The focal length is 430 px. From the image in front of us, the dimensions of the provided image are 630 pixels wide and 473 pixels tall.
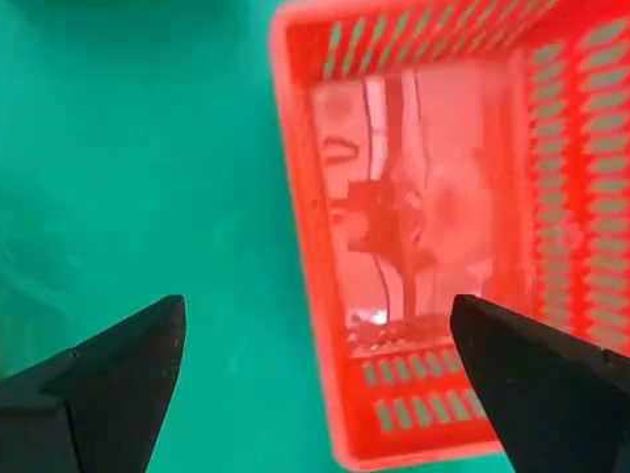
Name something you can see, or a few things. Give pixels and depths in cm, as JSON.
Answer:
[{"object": "red basket", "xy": [473, 225], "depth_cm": 19.0}]

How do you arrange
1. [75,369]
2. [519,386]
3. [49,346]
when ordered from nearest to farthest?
[75,369], [519,386], [49,346]

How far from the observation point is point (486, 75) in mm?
178

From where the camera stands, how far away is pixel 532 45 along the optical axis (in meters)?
0.175

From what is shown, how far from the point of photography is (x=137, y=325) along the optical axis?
8.2 centimetres

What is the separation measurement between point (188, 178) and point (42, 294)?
8.7cm

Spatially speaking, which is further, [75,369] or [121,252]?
[121,252]

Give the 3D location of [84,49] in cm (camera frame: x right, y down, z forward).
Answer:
(-9.3, -7.6, 16.3)

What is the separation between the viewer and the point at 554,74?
0.175 metres

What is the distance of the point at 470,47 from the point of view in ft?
0.564

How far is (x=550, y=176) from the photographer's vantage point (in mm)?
186

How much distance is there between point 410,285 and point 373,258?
0.069 ft

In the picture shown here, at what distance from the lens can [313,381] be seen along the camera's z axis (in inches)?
7.91

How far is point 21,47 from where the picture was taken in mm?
161

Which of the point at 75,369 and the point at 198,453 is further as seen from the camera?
the point at 198,453

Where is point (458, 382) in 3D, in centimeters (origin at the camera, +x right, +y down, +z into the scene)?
(6.3, 6.5, 19.2)

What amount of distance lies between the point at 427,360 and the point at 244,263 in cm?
9.5

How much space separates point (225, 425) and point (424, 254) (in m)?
0.125
